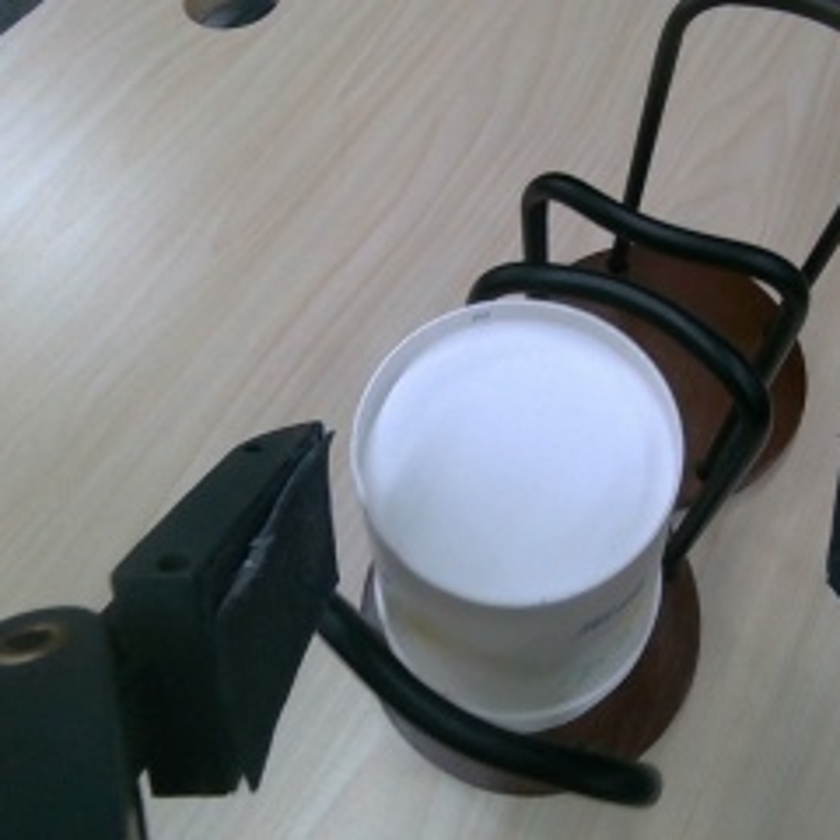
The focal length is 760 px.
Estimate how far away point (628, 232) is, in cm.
15.9
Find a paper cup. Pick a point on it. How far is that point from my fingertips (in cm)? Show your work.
Where the fingertips would meet: pixel (576, 470), depth ≈ 11.4 cm
Paper cup: pixel (519, 421), depth ≈ 13.2 cm
Forward = object depth - fingertip depth = 13.2 - 11.4 = 1.8 cm
Right of the fingertips ≈ -0.8 cm
Down from the fingertips ≈ -0.7 cm
Total distance = √(forward² + right² + down²) = √(1.8² + (-0.8)² + (-0.7)²) = 2.1 cm
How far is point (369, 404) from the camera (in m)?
0.131
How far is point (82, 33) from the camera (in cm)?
37.4
